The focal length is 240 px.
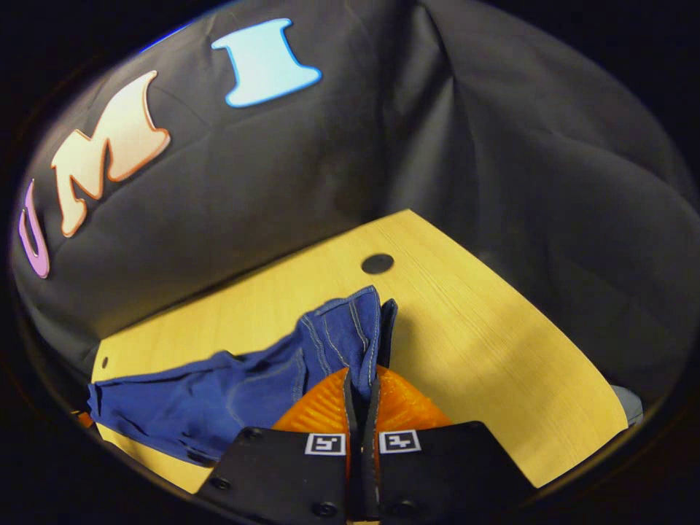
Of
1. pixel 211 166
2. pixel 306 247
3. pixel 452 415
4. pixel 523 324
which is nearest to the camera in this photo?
pixel 452 415

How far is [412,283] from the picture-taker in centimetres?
35.8

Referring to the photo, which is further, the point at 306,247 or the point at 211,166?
the point at 306,247

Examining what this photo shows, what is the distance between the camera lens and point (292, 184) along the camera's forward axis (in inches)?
16.66

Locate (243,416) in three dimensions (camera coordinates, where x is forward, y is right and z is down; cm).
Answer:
(19.7, -12.9, 20.4)

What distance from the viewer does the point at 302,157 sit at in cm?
40.0

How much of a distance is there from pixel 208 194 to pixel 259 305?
26.0 cm

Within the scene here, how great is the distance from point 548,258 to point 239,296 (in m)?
0.738

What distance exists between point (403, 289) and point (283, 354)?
0.676ft

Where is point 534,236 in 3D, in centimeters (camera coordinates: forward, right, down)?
(46.6, 47.7, -8.1)

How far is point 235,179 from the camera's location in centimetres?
37.5

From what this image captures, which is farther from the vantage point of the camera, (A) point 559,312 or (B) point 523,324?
(A) point 559,312

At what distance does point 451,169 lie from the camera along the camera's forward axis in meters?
0.520

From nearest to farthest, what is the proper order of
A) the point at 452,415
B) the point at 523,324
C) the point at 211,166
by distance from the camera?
the point at 452,415 → the point at 523,324 → the point at 211,166

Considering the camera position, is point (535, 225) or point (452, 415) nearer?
point (452, 415)

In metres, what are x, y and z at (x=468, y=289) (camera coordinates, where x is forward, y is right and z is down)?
(0.316, 0.176, 0.044)

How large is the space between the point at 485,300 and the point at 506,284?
0.054m

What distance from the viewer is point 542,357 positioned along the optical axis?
0.188 m

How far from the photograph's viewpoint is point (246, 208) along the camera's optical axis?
0.415 metres

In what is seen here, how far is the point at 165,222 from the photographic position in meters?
0.356

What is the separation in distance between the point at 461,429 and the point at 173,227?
527 millimetres

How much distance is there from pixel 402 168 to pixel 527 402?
1.800ft

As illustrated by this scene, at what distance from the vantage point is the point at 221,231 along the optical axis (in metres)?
0.419
